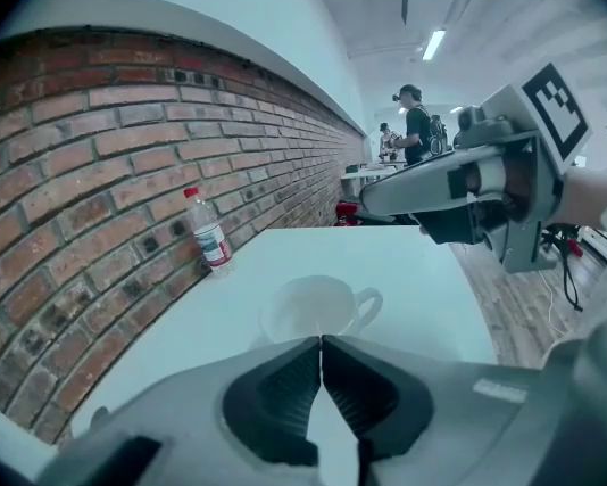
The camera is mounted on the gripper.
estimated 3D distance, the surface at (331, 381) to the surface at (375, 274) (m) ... 0.25
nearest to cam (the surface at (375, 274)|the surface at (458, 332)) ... surface at (458, 332)
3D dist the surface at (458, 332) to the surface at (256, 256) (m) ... 0.48
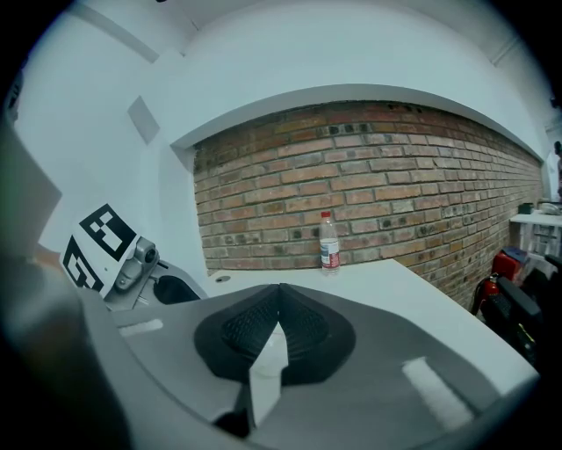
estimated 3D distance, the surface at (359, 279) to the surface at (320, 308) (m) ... 0.39
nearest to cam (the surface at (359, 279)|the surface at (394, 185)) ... surface at (359, 279)
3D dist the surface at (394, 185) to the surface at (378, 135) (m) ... 0.22
